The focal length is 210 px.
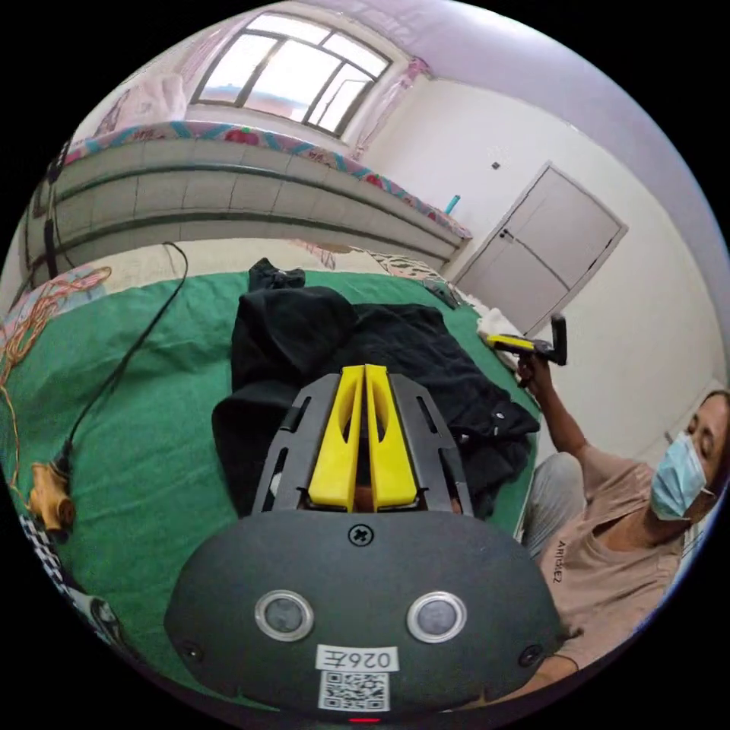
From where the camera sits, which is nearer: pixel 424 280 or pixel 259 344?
pixel 259 344

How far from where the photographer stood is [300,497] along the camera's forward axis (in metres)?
0.06

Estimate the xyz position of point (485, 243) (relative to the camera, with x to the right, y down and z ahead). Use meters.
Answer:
(1.405, -1.549, 2.087)

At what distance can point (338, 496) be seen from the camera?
0.202 feet

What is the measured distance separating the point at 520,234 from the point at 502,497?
8.946 feet

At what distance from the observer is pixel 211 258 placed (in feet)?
1.28

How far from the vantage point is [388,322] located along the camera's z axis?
51.4cm

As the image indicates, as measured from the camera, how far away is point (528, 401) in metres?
0.73

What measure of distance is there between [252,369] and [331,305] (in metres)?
0.17

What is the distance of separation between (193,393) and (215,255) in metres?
0.39

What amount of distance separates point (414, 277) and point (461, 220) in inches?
84.64

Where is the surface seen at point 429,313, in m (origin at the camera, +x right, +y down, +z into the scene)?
(0.185, -0.180, 0.629)

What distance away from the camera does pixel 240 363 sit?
24.5cm

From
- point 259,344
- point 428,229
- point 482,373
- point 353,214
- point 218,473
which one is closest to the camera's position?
point 218,473

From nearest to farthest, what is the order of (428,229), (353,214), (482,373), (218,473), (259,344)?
(218,473) → (259,344) → (482,373) → (353,214) → (428,229)

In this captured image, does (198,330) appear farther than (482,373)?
No

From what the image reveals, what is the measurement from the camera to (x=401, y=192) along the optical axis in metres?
1.18

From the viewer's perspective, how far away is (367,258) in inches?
31.41

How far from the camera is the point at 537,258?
1750 mm

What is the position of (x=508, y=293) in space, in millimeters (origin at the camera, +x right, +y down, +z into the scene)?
(1652, -930, 2129)

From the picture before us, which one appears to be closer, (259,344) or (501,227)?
(259,344)

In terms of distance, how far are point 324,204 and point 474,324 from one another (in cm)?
105.9
